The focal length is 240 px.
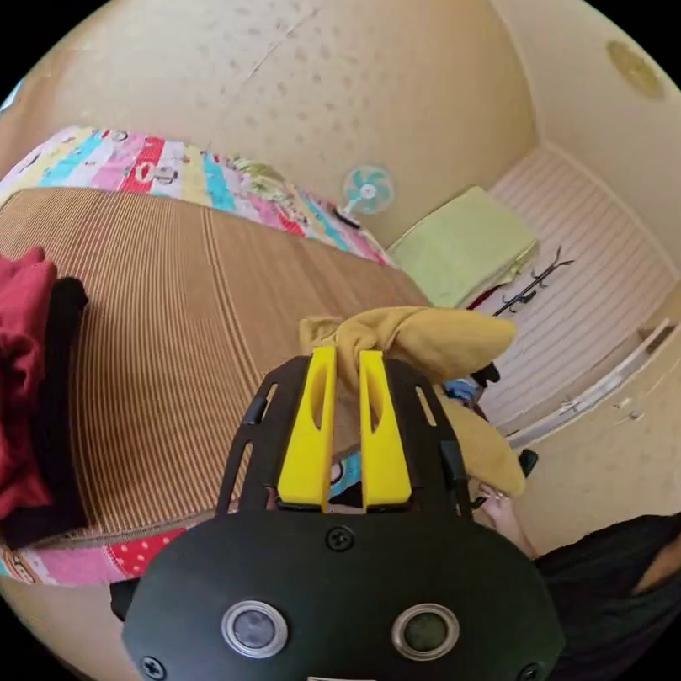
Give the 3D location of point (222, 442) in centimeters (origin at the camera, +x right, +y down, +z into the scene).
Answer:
(-16.9, 14.2, 29.4)

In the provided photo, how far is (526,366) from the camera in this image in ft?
6.93

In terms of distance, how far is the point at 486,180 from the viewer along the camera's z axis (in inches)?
82.46

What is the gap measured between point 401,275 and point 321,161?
98.0 centimetres

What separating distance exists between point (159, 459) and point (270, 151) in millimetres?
1646

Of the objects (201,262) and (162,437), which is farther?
(201,262)

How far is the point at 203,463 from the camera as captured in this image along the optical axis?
0.26m

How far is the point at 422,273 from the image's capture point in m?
2.31

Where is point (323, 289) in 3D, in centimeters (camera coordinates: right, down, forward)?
(-5.6, -16.7, 77.7)

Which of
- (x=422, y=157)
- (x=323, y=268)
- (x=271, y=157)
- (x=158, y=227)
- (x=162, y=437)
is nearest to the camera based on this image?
(x=162, y=437)

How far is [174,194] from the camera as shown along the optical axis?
1.950 ft

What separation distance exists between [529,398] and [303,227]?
2757 mm

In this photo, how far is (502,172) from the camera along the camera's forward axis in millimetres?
2044

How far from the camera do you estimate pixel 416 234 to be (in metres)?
2.37

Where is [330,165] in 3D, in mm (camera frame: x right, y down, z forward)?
(-82, -1246, 1436)

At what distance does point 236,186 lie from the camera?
0.92 m

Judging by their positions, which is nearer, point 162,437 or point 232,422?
point 162,437

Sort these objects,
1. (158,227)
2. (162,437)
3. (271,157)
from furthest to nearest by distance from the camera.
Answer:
(271,157), (158,227), (162,437)

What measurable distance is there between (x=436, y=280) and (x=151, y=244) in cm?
231.2

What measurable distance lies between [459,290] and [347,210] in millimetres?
1301

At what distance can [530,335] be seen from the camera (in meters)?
2.07

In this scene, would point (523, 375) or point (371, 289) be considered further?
point (523, 375)

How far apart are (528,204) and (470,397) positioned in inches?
105.98
